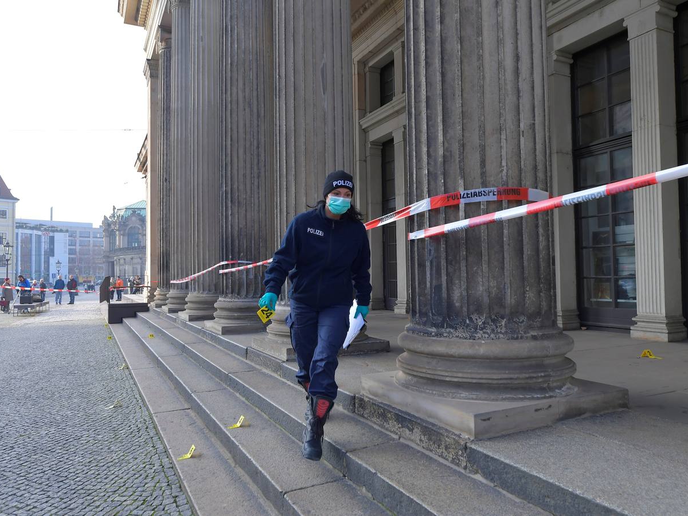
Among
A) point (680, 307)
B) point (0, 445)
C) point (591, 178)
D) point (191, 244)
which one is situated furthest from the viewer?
point (191, 244)

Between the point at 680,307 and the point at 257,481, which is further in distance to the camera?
the point at 680,307

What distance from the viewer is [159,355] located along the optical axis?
7.37 meters

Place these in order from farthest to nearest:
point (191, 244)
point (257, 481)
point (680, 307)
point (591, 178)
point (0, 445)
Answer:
1. point (191, 244)
2. point (591, 178)
3. point (680, 307)
4. point (0, 445)
5. point (257, 481)

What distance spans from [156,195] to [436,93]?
19772 mm

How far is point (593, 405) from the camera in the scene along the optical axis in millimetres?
3003

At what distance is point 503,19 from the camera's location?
3.16 meters

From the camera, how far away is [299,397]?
420cm

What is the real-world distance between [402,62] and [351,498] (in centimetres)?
1202

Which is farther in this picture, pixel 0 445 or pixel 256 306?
pixel 256 306

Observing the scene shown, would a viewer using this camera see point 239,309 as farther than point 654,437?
Yes

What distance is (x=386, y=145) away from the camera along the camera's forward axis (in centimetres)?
1453

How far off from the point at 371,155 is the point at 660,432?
12.5m

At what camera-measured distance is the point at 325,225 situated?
3.37 m

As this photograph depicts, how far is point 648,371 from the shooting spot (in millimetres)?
4751

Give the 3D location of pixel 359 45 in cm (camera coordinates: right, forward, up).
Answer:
(43, 1477, 607)

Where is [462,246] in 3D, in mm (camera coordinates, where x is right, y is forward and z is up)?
(713, 3143, 71)

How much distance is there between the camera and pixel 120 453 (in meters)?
3.94

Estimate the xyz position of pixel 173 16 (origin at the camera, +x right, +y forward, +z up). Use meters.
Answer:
(-4.61, 13.81, 6.53)

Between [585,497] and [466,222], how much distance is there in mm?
1568

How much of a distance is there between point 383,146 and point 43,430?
11798 mm

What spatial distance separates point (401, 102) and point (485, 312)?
10504 millimetres

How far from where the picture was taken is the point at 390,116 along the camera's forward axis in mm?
13477
